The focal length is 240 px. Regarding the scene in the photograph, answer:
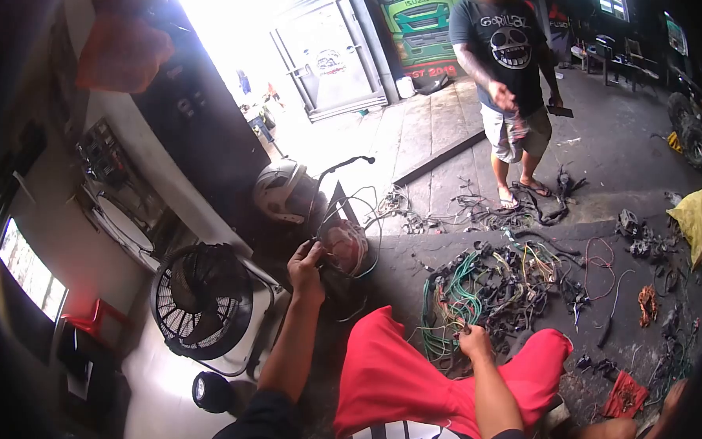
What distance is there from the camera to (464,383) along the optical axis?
1.322 feet

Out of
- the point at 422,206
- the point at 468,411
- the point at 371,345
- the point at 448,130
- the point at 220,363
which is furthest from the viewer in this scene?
the point at 448,130

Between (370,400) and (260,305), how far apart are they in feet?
3.078

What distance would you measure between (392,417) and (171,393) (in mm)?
1610

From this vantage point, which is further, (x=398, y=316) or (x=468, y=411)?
(x=398, y=316)

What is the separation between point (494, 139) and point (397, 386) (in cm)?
134.6

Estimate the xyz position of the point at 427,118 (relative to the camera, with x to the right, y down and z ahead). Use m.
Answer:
(0.986, -1.319, 2.855)

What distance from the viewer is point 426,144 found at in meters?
2.464

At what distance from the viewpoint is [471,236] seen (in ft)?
3.767

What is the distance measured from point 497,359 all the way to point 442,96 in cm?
349.8

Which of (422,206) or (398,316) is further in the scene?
(422,206)

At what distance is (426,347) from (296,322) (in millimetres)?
733

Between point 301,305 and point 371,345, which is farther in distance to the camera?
point 371,345

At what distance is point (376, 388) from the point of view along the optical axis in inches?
16.26

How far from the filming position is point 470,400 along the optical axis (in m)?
0.348

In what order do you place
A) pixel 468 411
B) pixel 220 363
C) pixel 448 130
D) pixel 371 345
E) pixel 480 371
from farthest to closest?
pixel 448 130
pixel 220 363
pixel 371 345
pixel 480 371
pixel 468 411

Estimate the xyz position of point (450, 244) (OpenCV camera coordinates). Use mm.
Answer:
(516, 133, 1193)

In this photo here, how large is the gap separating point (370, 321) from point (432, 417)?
288 mm

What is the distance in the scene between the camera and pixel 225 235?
0.984 metres

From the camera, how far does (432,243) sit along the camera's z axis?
1.227 meters

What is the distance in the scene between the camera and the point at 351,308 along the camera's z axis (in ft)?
3.799

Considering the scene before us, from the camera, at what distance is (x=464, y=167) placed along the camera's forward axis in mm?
1968

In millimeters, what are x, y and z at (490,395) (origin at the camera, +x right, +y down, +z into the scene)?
(252, 326, 301)
